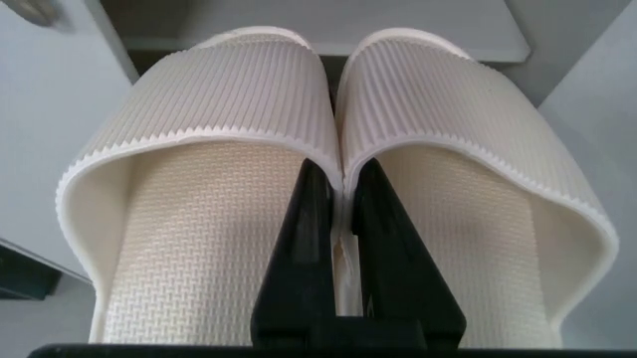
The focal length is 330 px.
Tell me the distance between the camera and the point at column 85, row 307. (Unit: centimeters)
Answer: 69.9
